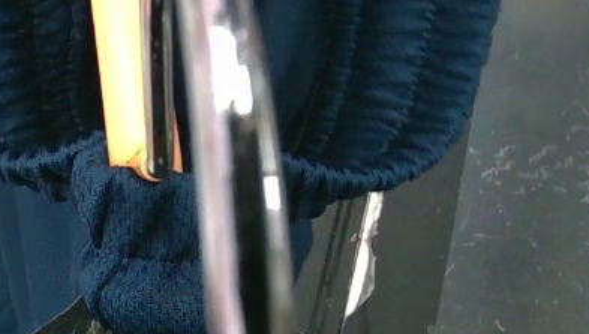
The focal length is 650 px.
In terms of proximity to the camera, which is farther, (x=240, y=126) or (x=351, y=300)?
(x=351, y=300)

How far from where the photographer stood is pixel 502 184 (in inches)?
19.14

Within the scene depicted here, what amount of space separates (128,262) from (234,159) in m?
0.03

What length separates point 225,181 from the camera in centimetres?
7.9

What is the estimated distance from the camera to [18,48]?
0.373 feet

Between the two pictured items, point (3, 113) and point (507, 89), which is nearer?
point (3, 113)

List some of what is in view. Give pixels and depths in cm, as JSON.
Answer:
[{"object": "shorts", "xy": [146, 270], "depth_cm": 9.9}]

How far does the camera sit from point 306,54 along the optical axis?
12.4 cm

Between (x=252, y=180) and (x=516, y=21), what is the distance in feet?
1.60

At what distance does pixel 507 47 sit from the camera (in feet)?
1.69

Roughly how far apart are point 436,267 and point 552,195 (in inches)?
4.15

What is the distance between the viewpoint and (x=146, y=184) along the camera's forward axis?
98 millimetres

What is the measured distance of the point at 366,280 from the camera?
44.5 centimetres

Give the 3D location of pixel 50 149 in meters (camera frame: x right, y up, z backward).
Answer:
(-0.044, 0.003, -0.113)

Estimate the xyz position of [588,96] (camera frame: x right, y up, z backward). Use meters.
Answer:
(0.218, 0.052, -0.521)

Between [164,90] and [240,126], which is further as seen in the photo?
[164,90]

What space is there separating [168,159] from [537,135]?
446 millimetres

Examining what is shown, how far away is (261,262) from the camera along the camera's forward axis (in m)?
0.08
